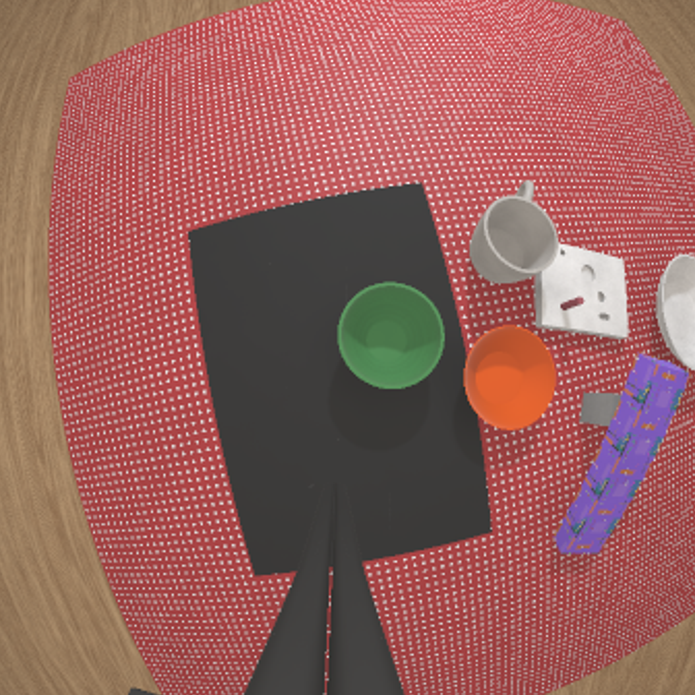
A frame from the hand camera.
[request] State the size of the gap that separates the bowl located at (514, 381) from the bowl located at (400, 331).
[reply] 0.030 meters
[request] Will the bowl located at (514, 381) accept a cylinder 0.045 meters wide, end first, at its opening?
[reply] yes
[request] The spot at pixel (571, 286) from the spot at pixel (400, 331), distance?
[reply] 0.204 meters
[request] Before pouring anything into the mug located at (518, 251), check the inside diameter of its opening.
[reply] 0.072 meters
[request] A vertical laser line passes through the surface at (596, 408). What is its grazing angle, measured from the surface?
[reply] 0 deg
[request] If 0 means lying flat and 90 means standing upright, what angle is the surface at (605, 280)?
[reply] 1 deg
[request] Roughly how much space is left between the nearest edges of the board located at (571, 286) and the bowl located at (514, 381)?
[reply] 0.028 meters
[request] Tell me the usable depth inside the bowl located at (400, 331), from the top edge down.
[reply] 0.046 meters
